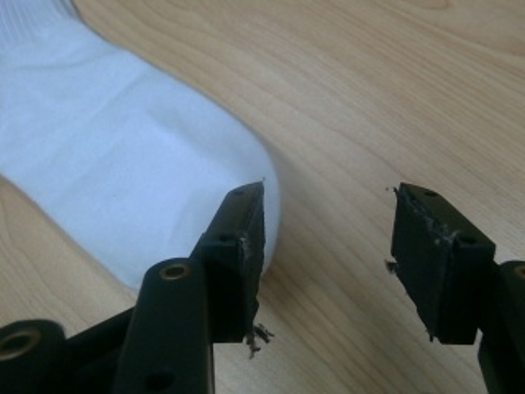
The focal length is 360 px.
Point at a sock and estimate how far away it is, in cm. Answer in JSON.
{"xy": [127, 155], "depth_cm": 16.9}
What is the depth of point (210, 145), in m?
0.170
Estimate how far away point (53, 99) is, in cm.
17.9
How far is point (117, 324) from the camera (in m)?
0.066
